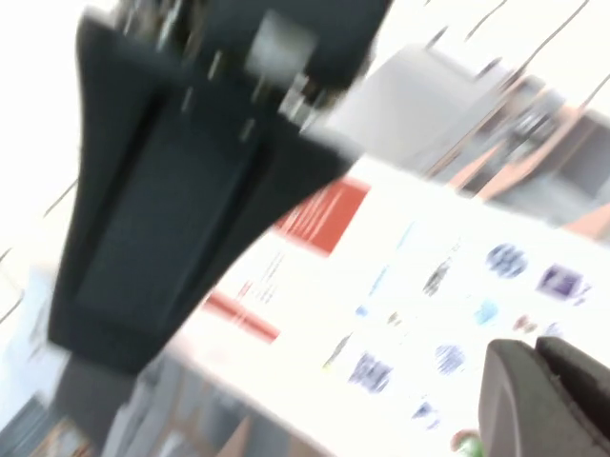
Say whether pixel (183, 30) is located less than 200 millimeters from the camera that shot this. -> Yes
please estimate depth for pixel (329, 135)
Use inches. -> Around 14 inches
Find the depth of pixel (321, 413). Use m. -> Around 0.27 meters
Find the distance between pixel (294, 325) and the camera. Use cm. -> Around 30 centimeters
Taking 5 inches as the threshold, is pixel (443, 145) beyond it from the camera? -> Yes
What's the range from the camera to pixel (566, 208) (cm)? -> Around 28 centimeters
